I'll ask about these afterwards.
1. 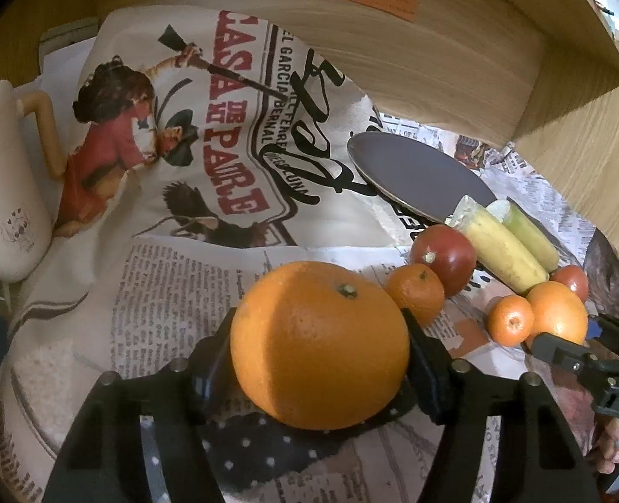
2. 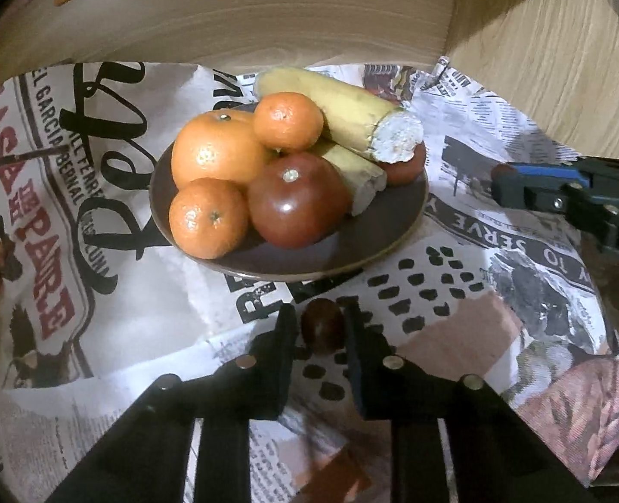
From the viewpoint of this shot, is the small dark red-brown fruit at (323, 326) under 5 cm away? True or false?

false

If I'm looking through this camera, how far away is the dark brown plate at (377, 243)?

13.4 cm

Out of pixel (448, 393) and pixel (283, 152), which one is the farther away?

pixel (283, 152)

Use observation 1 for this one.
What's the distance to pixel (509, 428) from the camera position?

5.1 cm

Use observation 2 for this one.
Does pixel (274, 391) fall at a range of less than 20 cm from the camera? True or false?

true

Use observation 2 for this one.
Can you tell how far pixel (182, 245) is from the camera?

10.6 cm

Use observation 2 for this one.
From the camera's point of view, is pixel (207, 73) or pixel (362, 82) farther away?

pixel (362, 82)

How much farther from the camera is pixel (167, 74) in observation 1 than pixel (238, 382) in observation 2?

10.3 cm

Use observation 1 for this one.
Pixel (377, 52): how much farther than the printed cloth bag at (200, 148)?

7.1 cm

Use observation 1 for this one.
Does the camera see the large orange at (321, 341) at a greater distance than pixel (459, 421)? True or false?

true

